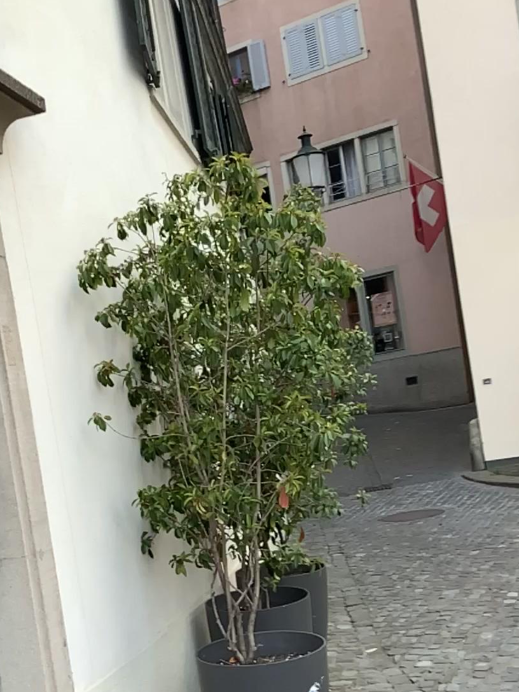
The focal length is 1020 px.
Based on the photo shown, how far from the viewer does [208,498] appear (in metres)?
4.26

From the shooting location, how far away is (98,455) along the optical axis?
4167 millimetres

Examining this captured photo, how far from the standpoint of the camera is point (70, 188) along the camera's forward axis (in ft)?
14.7

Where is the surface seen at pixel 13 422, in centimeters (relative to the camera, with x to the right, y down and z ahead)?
(-87, 27, 355)

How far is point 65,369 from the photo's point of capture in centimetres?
405

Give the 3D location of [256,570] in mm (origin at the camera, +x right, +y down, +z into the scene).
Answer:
(-11, 944, 4225)

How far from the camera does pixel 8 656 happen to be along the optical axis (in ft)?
11.4

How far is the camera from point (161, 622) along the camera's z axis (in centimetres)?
460

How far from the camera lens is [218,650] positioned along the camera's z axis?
410 centimetres

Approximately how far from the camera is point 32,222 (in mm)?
3991

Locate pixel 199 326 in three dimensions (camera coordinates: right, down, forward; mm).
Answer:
(-261, -81, 4418)

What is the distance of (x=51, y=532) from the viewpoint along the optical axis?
11.8 ft
